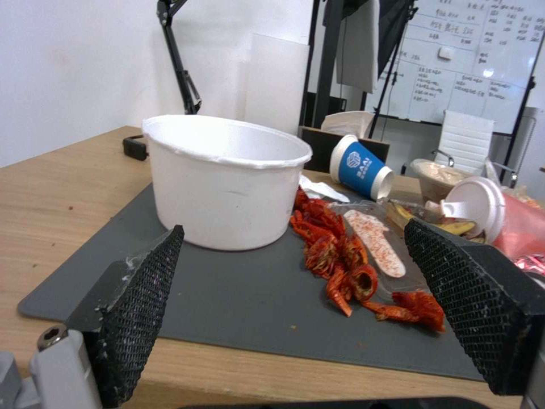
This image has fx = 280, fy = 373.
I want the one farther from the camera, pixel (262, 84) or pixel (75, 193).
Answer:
Pixel (262, 84)
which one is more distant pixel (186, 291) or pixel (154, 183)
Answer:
Pixel (154, 183)
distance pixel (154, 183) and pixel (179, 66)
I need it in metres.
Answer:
0.378 m
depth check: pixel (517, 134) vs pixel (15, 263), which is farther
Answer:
Pixel (517, 134)
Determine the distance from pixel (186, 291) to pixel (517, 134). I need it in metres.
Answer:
3.373 m
